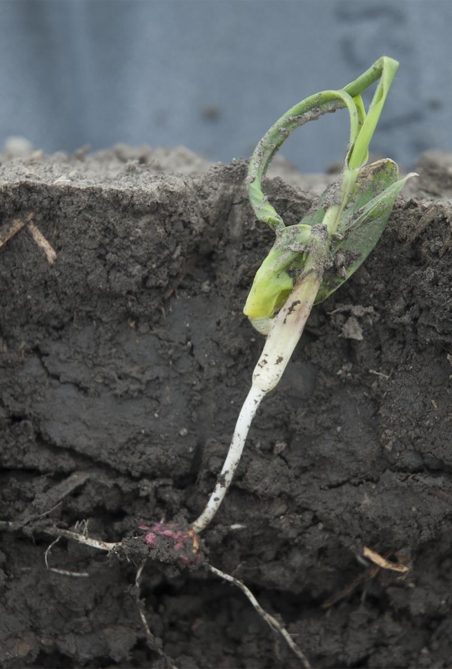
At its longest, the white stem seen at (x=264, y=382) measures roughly 0.041 metres.
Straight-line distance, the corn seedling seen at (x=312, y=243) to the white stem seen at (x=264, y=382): 0.021 metres.
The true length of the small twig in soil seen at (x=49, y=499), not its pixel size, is 0.015 metres.
